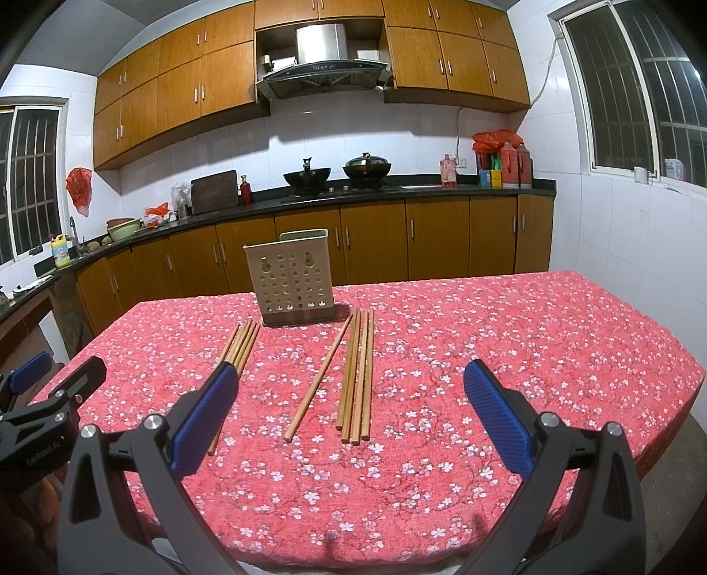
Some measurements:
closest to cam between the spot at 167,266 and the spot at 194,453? spot at 194,453
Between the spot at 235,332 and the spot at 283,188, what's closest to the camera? spot at 235,332
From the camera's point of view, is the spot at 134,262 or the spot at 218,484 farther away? spot at 134,262
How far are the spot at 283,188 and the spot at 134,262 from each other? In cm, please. 128.6
